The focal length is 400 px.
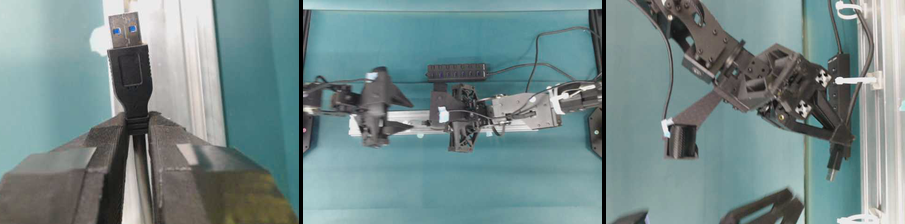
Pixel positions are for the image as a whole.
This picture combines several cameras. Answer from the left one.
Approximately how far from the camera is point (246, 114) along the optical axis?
24.0cm

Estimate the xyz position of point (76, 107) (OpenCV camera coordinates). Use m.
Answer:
(-0.043, -0.003, 0.233)

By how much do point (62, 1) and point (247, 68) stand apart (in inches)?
4.68

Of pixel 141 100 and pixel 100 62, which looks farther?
pixel 100 62

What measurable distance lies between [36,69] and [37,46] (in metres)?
0.01

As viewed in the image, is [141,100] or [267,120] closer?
[141,100]

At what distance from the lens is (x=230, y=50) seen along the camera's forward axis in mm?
242

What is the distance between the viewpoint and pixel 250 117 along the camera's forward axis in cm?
24.0

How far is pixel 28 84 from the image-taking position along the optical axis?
23.2 cm

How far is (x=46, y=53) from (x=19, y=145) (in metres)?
0.06

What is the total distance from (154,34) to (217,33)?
4.7 cm

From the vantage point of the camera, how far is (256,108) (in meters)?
0.24

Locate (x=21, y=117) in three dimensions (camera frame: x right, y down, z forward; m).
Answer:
(-0.075, 0.003, 0.230)

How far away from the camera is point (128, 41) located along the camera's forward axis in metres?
0.16

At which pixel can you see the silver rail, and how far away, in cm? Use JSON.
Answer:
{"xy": [187, 51], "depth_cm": 21.5}

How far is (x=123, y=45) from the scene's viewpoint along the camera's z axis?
6.19 inches

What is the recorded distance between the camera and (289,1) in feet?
0.81

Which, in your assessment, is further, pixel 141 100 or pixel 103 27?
pixel 103 27
